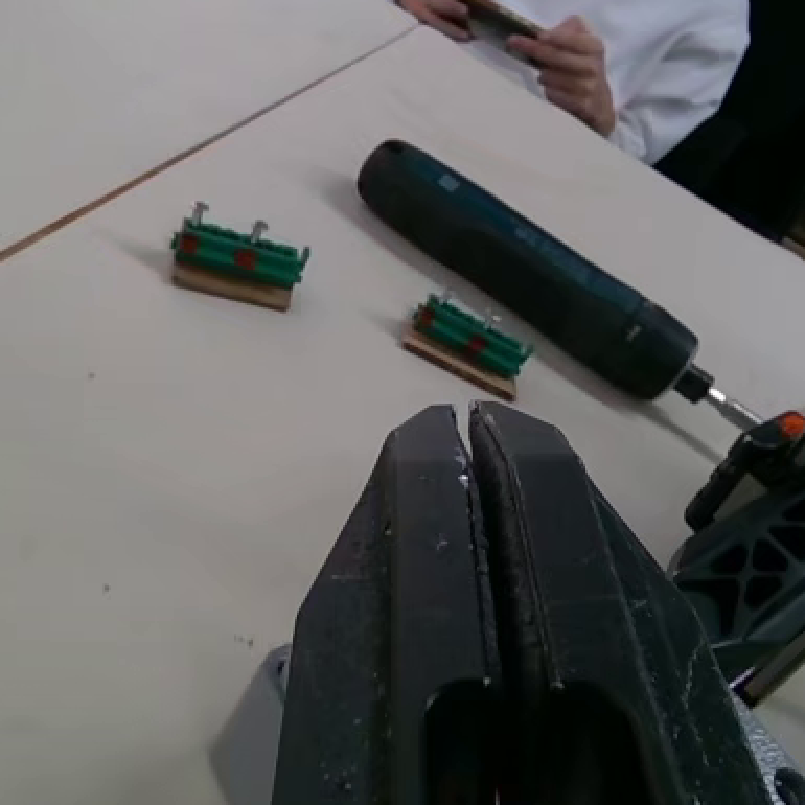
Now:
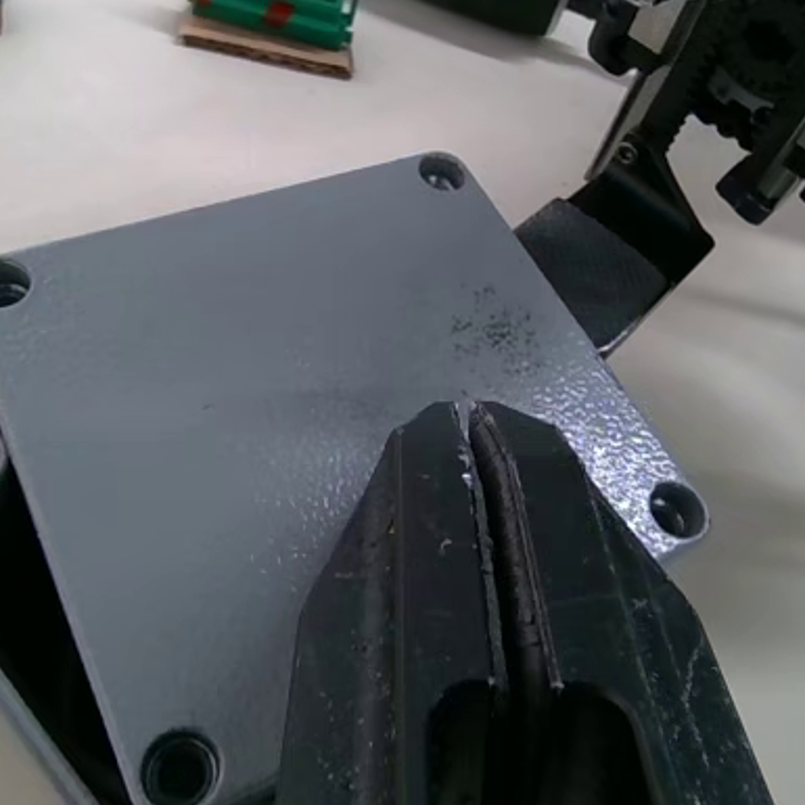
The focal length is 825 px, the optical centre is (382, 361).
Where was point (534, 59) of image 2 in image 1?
[640, 416]
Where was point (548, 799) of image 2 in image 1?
on the gripper
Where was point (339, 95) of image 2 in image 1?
hidden
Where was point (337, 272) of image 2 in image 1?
hidden
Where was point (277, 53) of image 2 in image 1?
[467, 373]
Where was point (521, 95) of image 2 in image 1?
[630, 445]
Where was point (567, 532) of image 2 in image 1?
on the gripper
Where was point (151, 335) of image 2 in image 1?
hidden
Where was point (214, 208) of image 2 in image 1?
hidden
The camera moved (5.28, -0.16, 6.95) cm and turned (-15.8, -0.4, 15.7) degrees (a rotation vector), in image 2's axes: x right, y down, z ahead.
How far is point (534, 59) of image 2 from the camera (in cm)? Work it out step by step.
Same point in image 1: (640, 416)
Lens distortion: small
Corrected for the turn = (640, 416) rotated by (15.8, 0.4, -15.7) degrees = (628, 112)
Parallax in x = 628 - 534 = 94 px
Pixels from centre = 628 - 382 = 246 px
Depth = (focal length * move right - pixels from centre * move ahead) / parallax = (825 * 5.28 - 246 * 6.95) / 94 = (4356 - 1709.7) / 94 = 2646.3 / 94 = 28.2 cm
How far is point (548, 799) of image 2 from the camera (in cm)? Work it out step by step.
Same point in image 1: it moves with the camera, so can't triangulate
Depth ~ 6.1 cm
